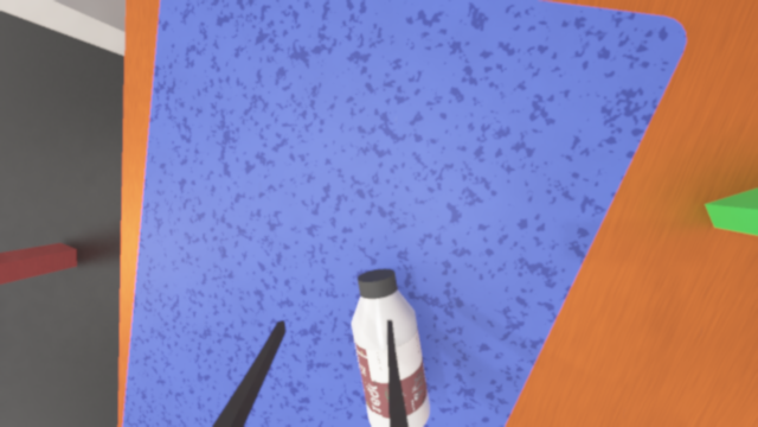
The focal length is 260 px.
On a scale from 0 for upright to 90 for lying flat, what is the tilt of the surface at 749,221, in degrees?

0 degrees

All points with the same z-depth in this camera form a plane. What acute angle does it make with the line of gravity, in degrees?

72 degrees

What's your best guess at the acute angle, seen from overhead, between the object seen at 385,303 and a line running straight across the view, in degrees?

80 degrees

